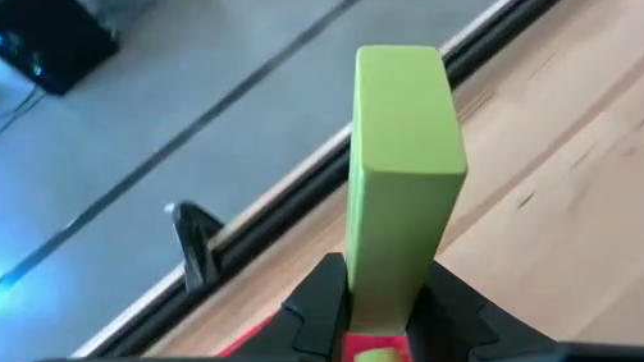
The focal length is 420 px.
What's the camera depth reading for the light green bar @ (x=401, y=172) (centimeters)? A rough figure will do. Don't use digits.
six centimetres
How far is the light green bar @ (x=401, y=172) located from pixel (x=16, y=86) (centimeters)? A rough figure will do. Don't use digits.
three hundred forty-eight centimetres
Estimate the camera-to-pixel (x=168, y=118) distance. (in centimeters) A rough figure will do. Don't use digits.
two hundred five centimetres
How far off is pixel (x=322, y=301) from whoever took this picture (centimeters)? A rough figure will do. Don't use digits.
eight centimetres
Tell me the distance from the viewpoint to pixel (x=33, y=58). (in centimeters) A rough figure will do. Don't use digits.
two hundred forty-two centimetres
